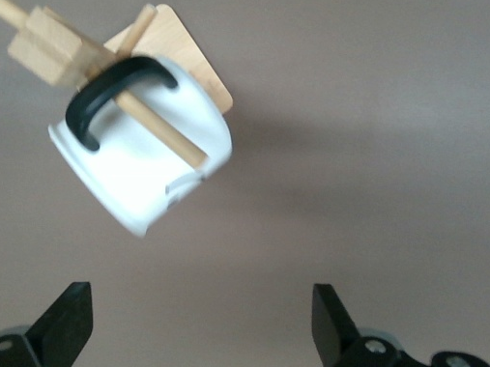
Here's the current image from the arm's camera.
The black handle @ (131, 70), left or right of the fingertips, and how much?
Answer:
Left by 3.7 cm.
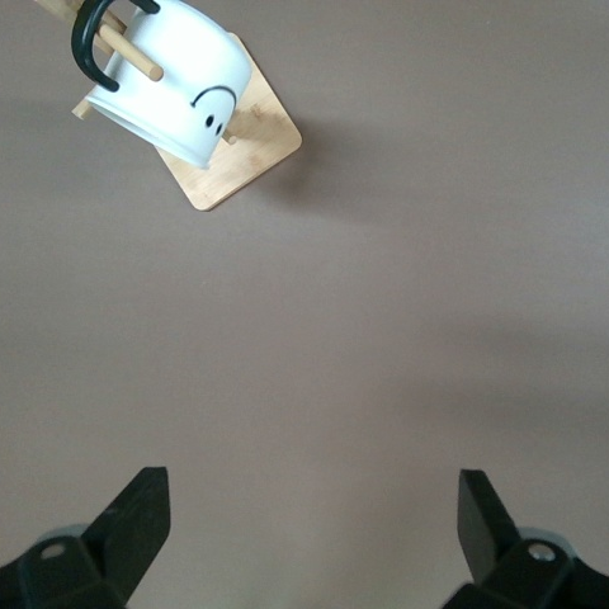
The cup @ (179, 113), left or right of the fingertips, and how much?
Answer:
Left by 10.3 cm.
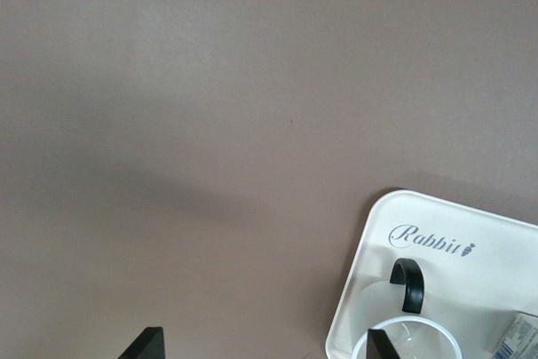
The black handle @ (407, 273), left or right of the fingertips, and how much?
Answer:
Right by 11.6 cm.
